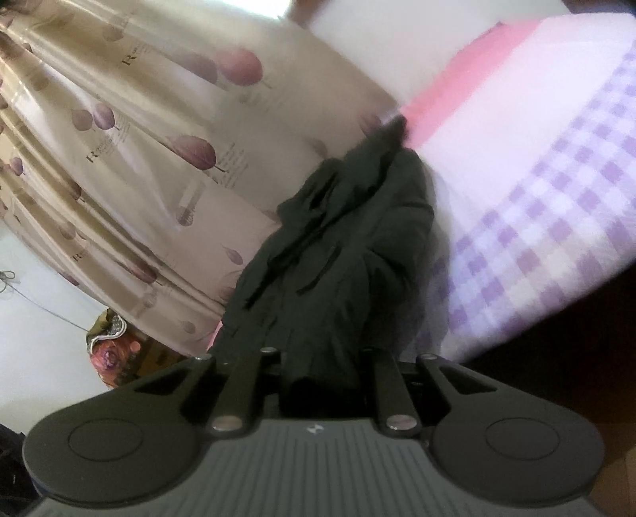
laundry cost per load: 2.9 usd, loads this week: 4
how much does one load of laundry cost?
2.9 usd
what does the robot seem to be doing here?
handling a dark piece of clothing
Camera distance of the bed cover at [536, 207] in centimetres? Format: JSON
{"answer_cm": 16}
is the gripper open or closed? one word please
closed
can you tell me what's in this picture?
a gripper is at a dark piece of fabric that looks like clothing, beside a bed with a pink, white and purple checked cover and a light curtain with a balloon-like print.
